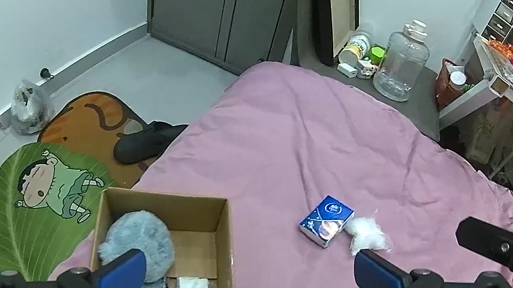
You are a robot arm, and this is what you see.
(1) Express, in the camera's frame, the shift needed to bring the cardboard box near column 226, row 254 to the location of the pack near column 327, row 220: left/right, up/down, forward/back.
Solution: 13.9cm to the right, 2.3cm up, 10.3cm forward
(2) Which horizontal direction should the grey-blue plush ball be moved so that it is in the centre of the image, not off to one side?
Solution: right
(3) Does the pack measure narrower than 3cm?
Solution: no
